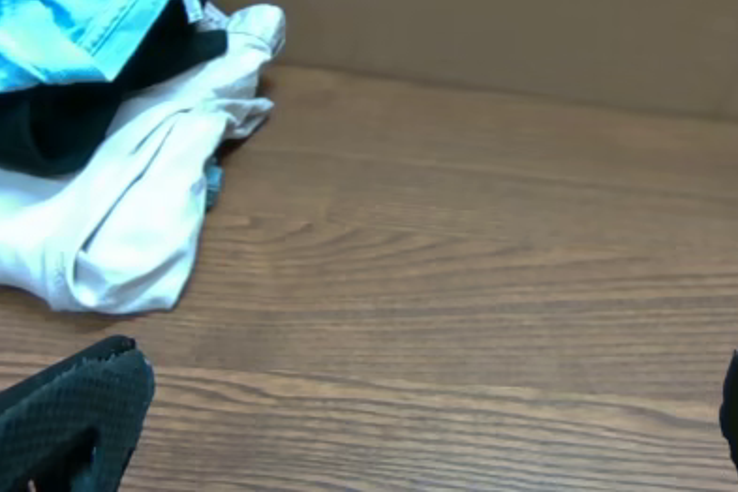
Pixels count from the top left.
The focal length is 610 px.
How far across, left or right, is the black garment at pixel (32, 132) from the jaws? A rough figure will do. Tell me briefly.
Answer:
For the black garment at pixel (32, 132): 20 centimeters left.
Tell me whether the jaws would still fall short of the black garment at pixel (32, 132) once pushed 50 centimeters along their axis. (Y/N)
Answer:
N
